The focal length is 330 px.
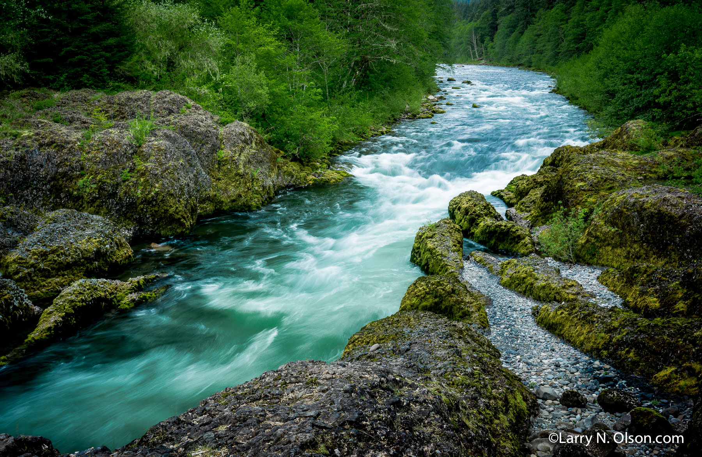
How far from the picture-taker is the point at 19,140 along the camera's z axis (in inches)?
359

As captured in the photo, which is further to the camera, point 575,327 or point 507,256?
point 507,256

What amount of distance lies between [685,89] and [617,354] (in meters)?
14.9

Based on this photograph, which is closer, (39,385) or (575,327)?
(575,327)

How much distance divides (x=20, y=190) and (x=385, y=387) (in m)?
11.2

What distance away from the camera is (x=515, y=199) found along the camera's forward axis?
12.6 meters

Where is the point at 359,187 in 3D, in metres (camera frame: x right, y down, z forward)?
(0.45, -2.07, 16.61)

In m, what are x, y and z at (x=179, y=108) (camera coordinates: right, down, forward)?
(-6.97, -4.88, 13.27)

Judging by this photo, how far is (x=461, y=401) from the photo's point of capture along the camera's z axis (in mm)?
2906

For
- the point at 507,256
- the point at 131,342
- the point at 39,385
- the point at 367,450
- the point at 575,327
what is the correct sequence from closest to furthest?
the point at 367,450
the point at 575,327
the point at 39,385
the point at 131,342
the point at 507,256

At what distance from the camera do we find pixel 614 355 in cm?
395

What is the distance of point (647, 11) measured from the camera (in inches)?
835

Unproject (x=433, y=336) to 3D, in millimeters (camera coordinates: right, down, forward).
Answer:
(1087, 1435, 4309)

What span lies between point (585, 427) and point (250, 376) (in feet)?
17.0

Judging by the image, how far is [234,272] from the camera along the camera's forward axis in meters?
9.79

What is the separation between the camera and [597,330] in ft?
14.0

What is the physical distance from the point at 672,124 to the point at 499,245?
10.9 metres

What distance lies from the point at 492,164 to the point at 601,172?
9373 mm

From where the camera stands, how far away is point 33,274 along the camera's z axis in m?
7.24

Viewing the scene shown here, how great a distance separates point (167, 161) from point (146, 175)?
0.86 meters

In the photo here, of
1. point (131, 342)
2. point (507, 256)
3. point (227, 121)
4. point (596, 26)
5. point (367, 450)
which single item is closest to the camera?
point (367, 450)

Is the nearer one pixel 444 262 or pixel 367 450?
pixel 367 450

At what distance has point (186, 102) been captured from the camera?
1368cm
